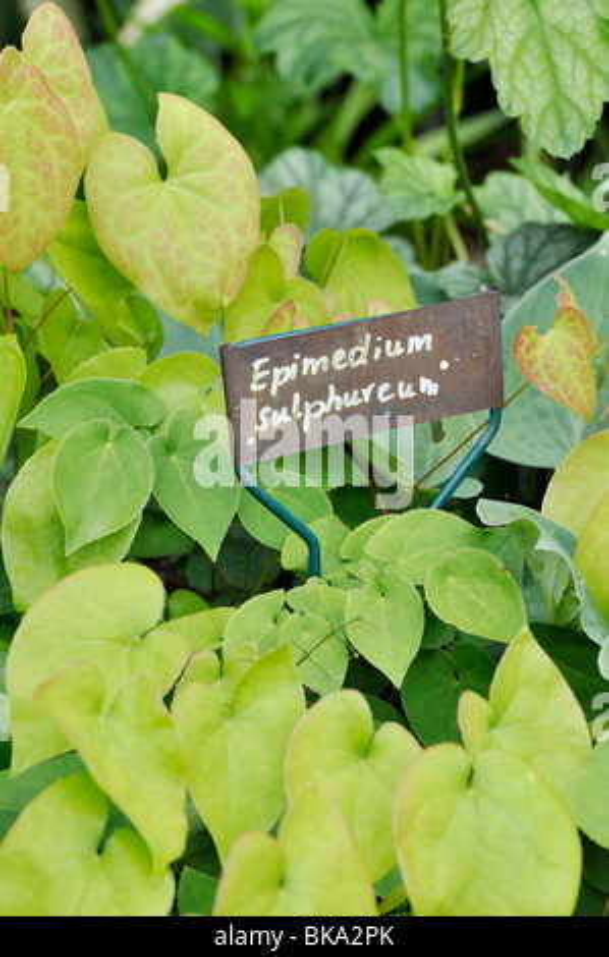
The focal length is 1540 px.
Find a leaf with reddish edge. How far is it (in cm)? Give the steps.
Pixel: (178, 212)
Opposite edges: (159, 94), (204, 332)
Size in pixels = sqrt((204 - 159)^2 + (332 - 94)^2) = 242 px
Actual size ≈ 7.6 cm
Depth = focal length * actual size / size in pixels = 1540 * 7.6 / 242 = 48.4 cm
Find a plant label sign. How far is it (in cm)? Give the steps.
Pixel: (363, 377)
Opposite edges: (227, 410), (500, 343)
Size in pixels = sqrt((500 - 227)^2 + (410 - 343)^2) = 281 px
Actual size ≈ 8.4 cm
Depth = focal length * actual size / size in pixels = 1540 * 8.4 / 281 = 46.0 cm
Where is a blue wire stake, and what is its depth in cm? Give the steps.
Pixel: (286, 520)
Opposite edges: (237, 467), (320, 577)
Size in pixels = sqrt((320 - 237)^2 + (577 - 467)^2) = 138 px
Actual size ≈ 4.1 cm
Depth = focal length * actual size / size in pixels = 1540 * 4.1 / 138 = 45.8 cm
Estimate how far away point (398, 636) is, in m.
0.439
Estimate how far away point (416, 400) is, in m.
0.467
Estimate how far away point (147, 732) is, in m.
0.398
